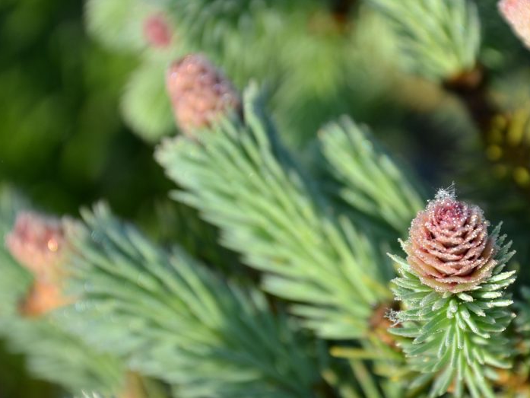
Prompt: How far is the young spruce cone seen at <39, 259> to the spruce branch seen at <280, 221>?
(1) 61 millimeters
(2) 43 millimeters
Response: 1

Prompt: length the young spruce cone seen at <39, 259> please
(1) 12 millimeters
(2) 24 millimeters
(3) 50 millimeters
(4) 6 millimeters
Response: 2

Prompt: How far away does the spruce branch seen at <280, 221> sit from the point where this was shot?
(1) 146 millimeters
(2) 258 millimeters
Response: 2

